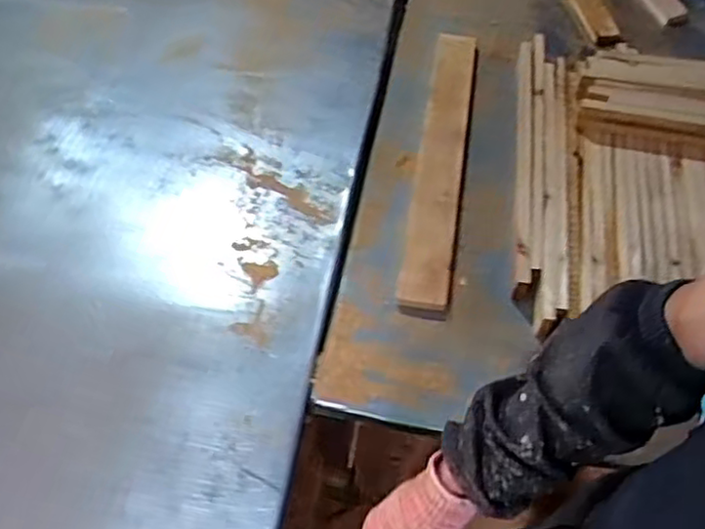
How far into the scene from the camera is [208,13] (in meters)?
1.231

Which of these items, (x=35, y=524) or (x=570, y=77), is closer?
(x=35, y=524)

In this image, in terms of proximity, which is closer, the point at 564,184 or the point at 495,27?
the point at 564,184

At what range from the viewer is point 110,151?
3.596ft

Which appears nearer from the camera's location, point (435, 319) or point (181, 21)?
point (435, 319)

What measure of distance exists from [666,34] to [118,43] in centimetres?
99.5

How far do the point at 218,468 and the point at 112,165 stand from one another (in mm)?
524

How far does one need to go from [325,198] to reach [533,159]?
0.328 m

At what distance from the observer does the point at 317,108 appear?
3.767 ft

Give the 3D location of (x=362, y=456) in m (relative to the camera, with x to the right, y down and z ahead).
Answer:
(0.021, 0.399, 1.432)

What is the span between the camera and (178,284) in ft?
3.129

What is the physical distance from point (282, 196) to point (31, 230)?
37.1cm

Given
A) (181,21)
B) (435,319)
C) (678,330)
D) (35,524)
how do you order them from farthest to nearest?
(181,21), (435,319), (35,524), (678,330)

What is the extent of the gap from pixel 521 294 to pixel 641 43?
620mm

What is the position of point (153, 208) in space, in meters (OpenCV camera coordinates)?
(-0.297, -0.084, 1.030)

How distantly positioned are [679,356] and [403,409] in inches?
16.88

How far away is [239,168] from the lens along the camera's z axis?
1.073 meters

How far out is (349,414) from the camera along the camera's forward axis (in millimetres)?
876

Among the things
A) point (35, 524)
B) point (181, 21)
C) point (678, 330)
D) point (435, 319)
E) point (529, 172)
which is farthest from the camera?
point (181, 21)

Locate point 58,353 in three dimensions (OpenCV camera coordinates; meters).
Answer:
(-0.380, 0.115, 0.889)

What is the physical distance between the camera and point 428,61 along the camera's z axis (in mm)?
1197

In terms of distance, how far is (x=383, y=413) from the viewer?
2.858 ft

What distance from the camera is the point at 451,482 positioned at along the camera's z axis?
59.1cm
